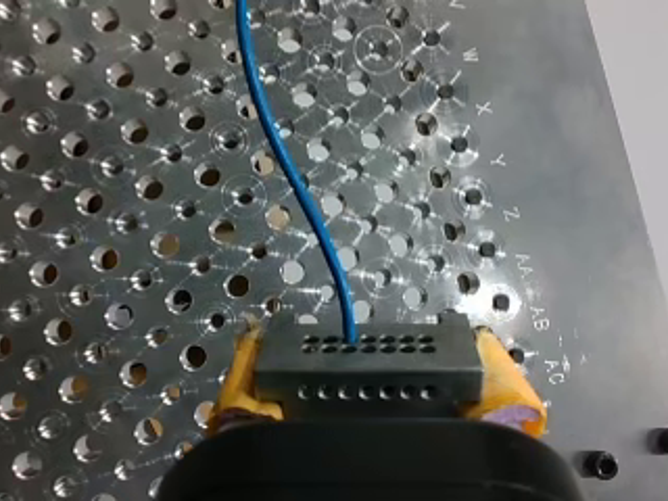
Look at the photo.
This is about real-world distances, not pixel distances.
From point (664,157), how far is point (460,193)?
They're about 3.4 inches apart.
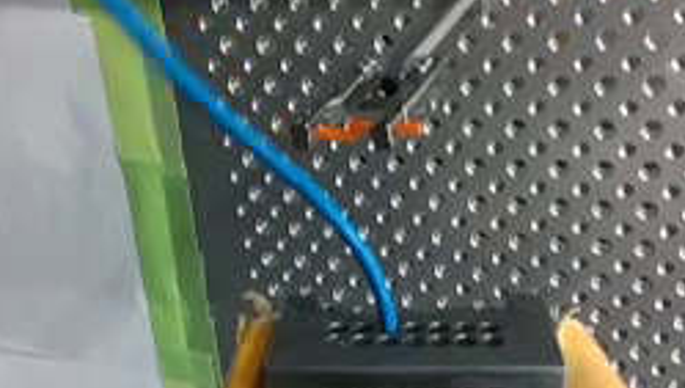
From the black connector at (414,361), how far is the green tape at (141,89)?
They're about 14.2 inches apart.
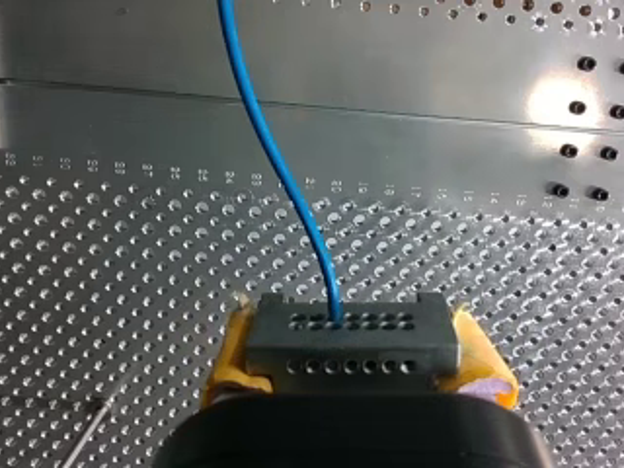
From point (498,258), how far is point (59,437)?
They're about 15.7 inches apart.
